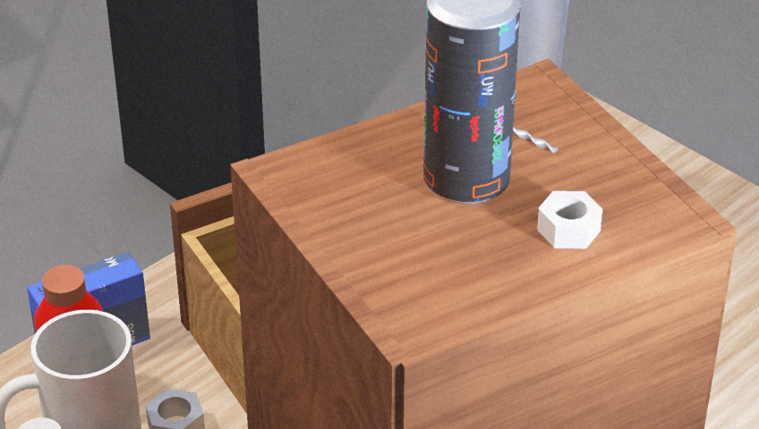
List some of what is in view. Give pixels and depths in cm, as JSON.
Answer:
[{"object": "can", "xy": [470, 97], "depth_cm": 103.8}]

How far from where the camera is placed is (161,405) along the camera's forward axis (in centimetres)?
133.4

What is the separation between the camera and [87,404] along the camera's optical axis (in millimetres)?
1234

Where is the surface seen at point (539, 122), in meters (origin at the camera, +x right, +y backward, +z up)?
(0.102, -1.157, 0.058)

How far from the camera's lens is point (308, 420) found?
1146 millimetres

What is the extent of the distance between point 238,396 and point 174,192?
170.8cm

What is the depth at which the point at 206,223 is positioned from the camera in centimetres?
134.5

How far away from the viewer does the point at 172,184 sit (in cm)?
301.3

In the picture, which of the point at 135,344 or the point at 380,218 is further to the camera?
the point at 135,344

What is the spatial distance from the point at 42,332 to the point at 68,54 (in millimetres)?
2166

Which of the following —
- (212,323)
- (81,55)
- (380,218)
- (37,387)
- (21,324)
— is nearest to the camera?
(380,218)

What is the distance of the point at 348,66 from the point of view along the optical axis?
333.1 centimetres

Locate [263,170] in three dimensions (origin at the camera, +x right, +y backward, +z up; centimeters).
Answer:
(-7.2, -111.9, 2.7)

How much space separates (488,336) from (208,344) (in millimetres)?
405

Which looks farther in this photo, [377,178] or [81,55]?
[81,55]

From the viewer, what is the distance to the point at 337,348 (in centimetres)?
105.5

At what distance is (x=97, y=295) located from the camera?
4.452ft

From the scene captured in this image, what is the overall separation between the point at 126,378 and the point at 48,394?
5.4 centimetres
